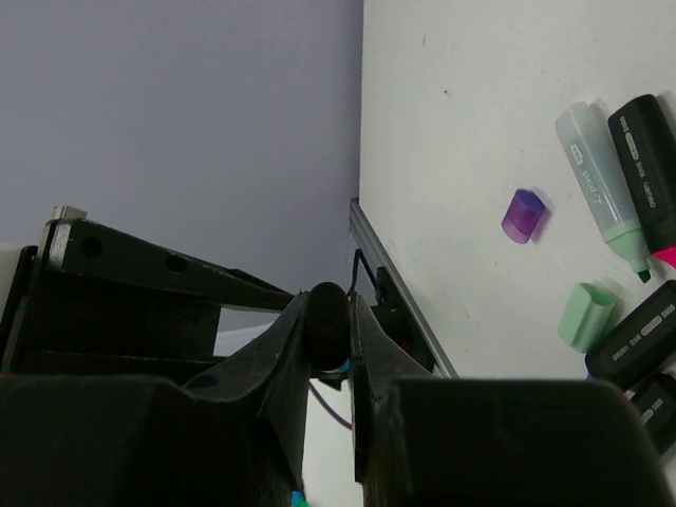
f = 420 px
(1) Can you estimate how wide the purple cap at column 526, row 208 actually is? [mm]
Solution: 23 mm.
(2) Is the purple cap at column 526, row 208 nearer to the camera than the green cap at column 589, row 305, or the other way round?
Solution: The green cap.
(3) Sanity check: how long is the purple cap at column 526, row 208 really? [mm]
Solution: 35 mm.
